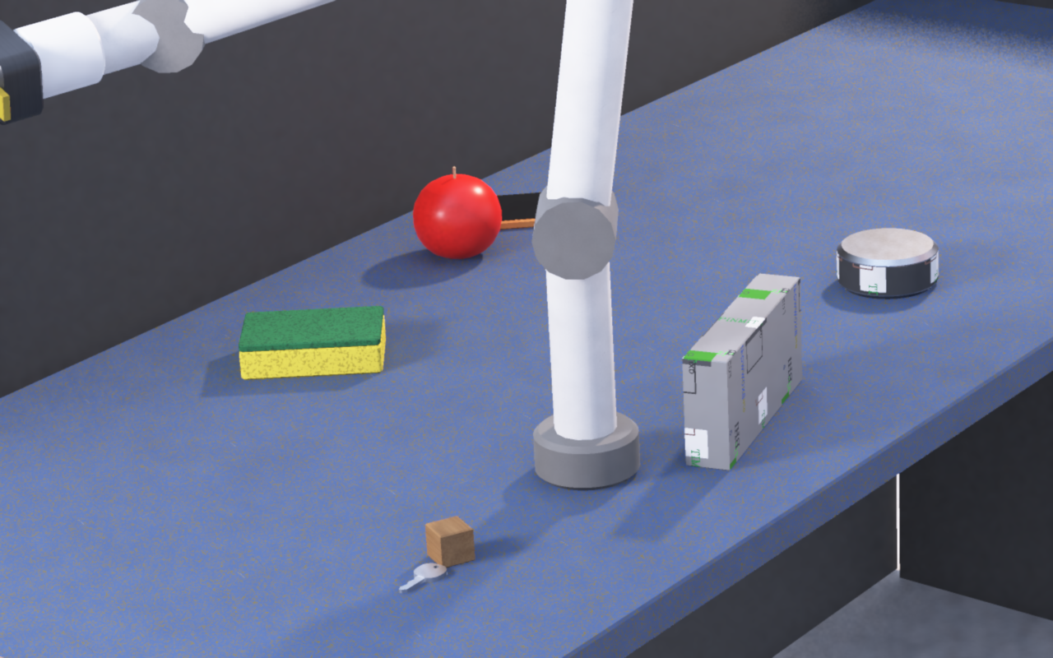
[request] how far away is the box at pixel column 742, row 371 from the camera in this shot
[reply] around 223 centimeters
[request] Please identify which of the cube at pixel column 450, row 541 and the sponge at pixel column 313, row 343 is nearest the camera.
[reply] the cube
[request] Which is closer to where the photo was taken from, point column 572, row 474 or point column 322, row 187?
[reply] point column 572, row 474
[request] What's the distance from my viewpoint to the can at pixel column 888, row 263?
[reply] around 251 centimeters
